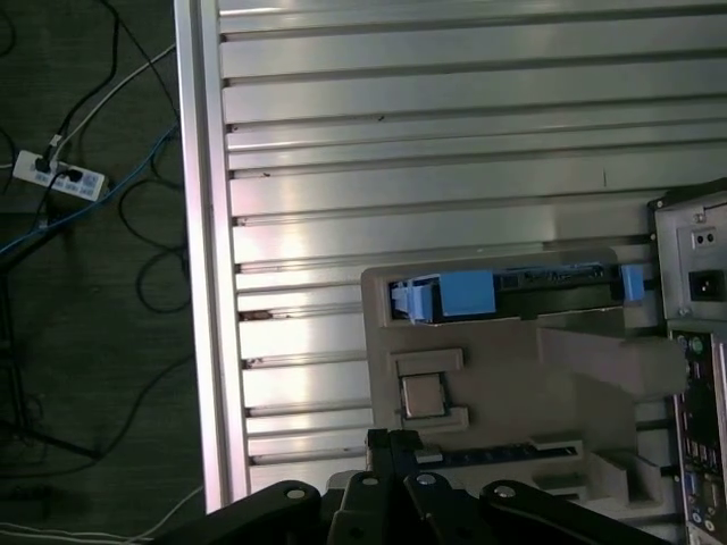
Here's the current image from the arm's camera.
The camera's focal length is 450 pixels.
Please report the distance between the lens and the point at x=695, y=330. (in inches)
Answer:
As far as I can tell, the point at x=695, y=330 is 13.5 inches from the camera.
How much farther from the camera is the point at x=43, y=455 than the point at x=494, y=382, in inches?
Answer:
Behind the point at x=494, y=382, at a greater camera distance, sits the point at x=43, y=455, by 31.6 inches.
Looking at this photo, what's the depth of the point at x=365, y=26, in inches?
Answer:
The point at x=365, y=26 has a depth from the camera of 15.3 inches.
